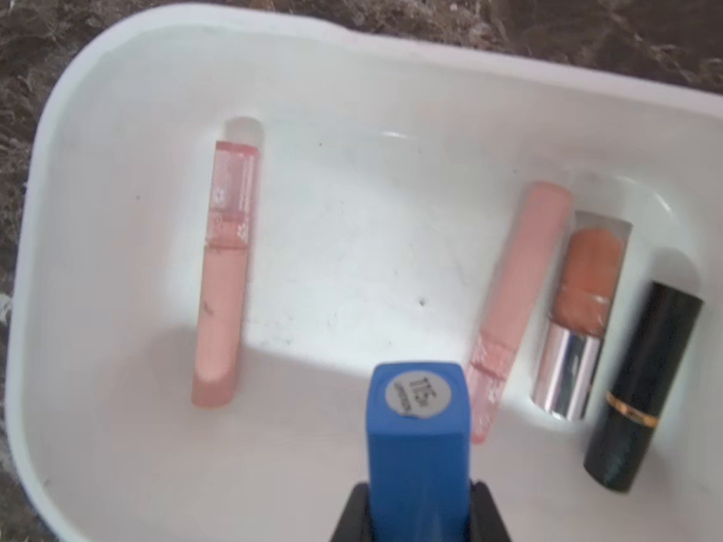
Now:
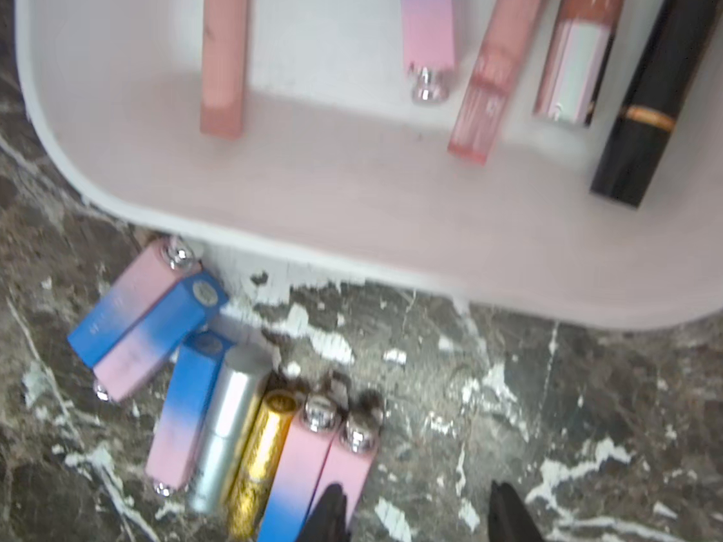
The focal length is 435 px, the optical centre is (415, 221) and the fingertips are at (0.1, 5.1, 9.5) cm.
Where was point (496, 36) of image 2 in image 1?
[493, 330]
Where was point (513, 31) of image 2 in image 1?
[508, 328]
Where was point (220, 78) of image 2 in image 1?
[215, 351]
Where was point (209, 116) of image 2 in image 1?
[200, 389]
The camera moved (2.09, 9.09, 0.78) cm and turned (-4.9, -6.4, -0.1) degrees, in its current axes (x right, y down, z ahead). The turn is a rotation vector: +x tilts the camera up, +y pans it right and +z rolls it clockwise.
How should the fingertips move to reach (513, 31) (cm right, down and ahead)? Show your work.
Match in image 1: (508, 328)
Lens distortion: small, but non-square pixels can throw off triangulation
Depth by eye ≈ 16.2 cm
Right of the camera ≈ 3.7 cm
Down from the camera ≈ -6.6 cm
From the fingertips = (right, down, depth) - fingertips = (3.7, -6.6, 16.2) - (0.1, 5.1, 9.5) = (3.6, -11.7, 6.7) cm
Would closing now pinch that exact spot? no
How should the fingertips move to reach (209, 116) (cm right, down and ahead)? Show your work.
Match in image 1: (200, 389)
Lens distortion: small, but non-square pixels can throw off triangulation
Depth by eye ≈ 18.8 cm
Right of the camera ≈ -8.9 cm
Down from the camera ≈ -4.2 cm
From the fingertips = (right, down, depth) - fingertips = (-8.9, -4.2, 18.8) - (0.1, 5.1, 9.5) = (-9.0, -9.3, 9.3) cm
Would closing now pinch that exact spot? no
